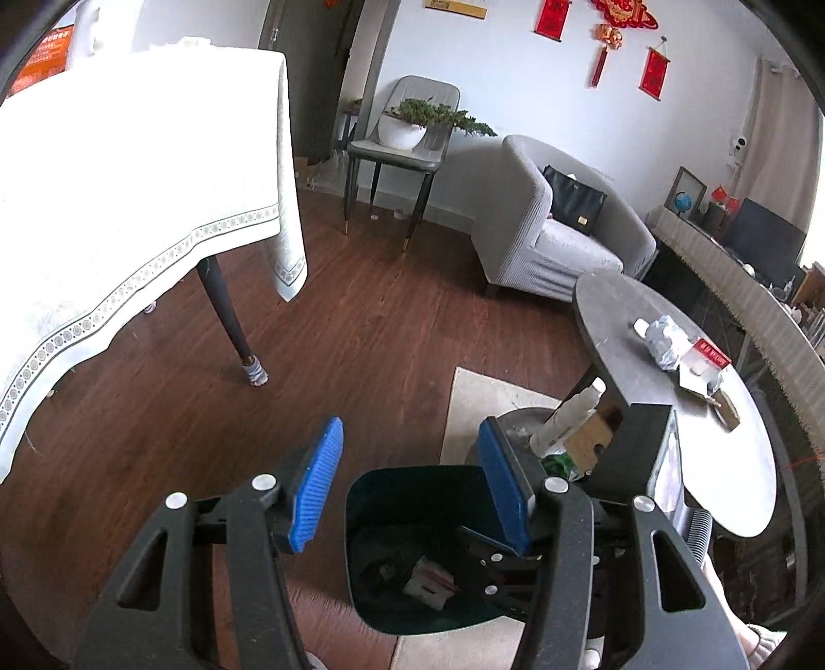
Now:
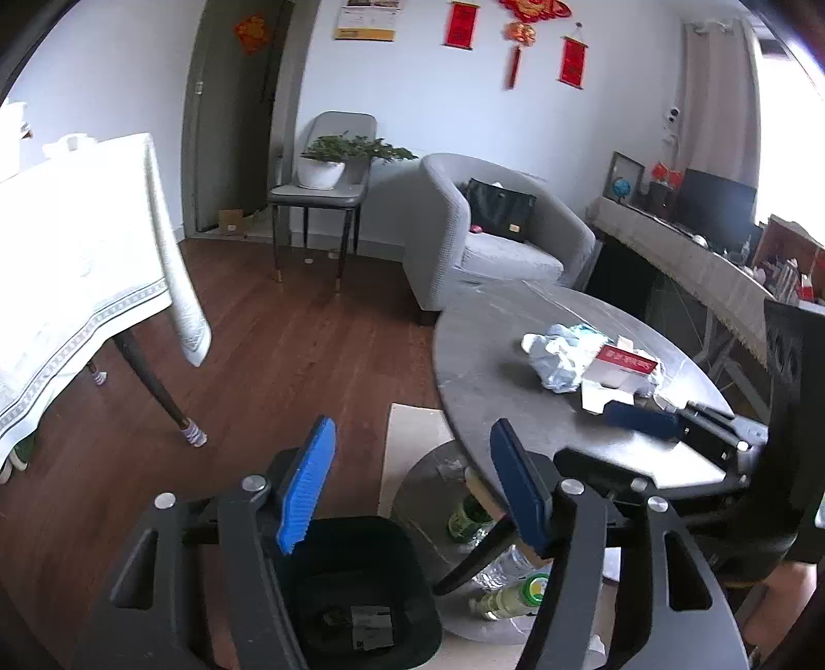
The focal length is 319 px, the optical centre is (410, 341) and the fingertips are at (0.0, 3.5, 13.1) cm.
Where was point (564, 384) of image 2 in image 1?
[670, 363]
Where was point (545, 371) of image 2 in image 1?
[661, 350]
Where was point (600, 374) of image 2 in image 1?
[692, 361]
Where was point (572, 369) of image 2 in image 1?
[676, 353]
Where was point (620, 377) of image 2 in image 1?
[703, 367]
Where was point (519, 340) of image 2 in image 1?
[632, 323]
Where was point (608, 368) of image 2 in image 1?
[698, 357]
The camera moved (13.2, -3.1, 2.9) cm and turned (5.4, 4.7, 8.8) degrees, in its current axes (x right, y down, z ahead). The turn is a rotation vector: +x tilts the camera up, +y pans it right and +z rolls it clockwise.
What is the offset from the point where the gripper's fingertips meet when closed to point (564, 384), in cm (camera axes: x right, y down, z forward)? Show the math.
Match in image 1: (670, 363)
Lens distortion: too large to triangulate
Estimated depth ≈ 25.9 cm
Right of the camera ≈ 13.8 cm
Down from the camera ≈ 3.8 cm
Offset = (right, down, depth) - fingertips = (13.8, 3.8, 25.9) - (0.0, 3.5, 13.1) = (13.8, 0.3, 12.8) cm
Between the fingers? no
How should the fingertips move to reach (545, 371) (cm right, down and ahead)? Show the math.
Match in image 1: (661, 350)
Lens distortion: too large to triangulate
Estimated depth ≈ 26.0 cm
Right of the camera ≈ 11.8 cm
Down from the camera ≈ 2.6 cm
Offset = (right, down, depth) - fingertips = (11.8, 2.6, 26.0) - (0.0, 3.5, 13.1) = (11.8, -0.9, 12.9) cm
Between the fingers? no
